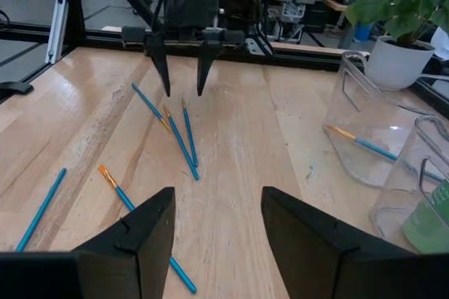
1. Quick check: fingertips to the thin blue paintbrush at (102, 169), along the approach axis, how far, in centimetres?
18.0 cm forward.
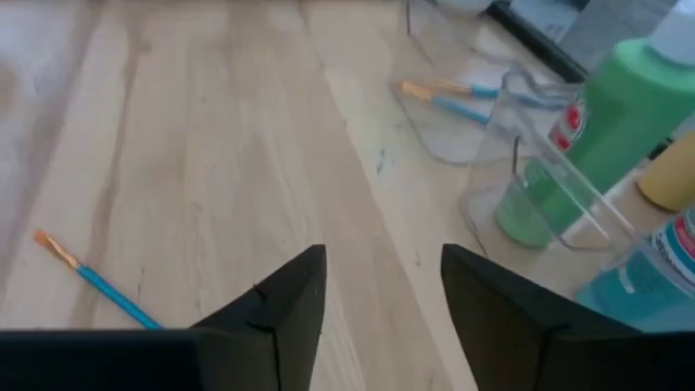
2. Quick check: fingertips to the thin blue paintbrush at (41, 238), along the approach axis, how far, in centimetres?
10.2 cm forward.
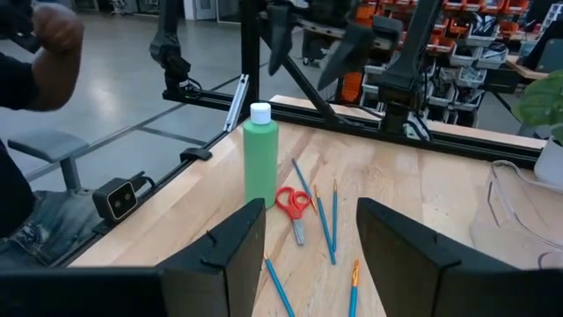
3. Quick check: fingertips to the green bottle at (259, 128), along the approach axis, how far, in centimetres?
27.8 cm forward.
